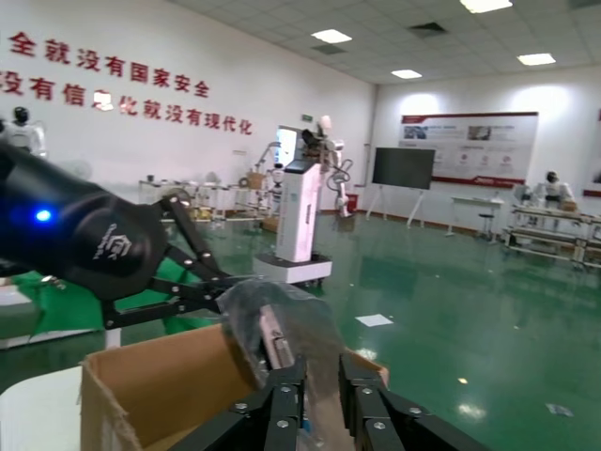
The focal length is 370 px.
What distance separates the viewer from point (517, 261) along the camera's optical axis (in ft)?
19.219

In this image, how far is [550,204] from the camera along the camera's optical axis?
20.138 feet

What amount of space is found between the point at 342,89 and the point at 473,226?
13.867 feet

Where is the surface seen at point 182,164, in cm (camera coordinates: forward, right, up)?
(625.8, -204.1, 107.2)

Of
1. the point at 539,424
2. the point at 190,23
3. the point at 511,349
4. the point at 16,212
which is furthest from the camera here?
the point at 190,23

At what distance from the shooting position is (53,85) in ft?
16.509

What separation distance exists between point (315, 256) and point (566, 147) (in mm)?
5570

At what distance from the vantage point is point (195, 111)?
6.304 metres

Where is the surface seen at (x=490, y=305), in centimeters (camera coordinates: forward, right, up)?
(367.2, 189.1, -78.4)

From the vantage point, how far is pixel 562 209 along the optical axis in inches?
233.27

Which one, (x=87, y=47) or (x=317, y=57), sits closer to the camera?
(x=87, y=47)

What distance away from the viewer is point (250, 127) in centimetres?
703.5

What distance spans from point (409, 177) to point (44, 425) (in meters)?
8.343

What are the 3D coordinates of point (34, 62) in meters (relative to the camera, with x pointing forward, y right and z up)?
(4.871, -3.593, 2.215)

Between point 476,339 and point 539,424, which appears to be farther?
point 476,339

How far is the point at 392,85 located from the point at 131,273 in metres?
9.542

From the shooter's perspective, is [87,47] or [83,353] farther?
[87,47]

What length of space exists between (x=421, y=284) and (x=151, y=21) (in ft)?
18.353

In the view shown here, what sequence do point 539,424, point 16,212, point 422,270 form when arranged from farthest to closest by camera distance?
point 422,270
point 539,424
point 16,212

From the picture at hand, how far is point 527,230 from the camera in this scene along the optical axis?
20.735 feet

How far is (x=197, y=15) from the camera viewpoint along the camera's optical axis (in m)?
6.157

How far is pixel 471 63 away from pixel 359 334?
254.58 inches

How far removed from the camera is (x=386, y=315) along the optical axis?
3119 millimetres
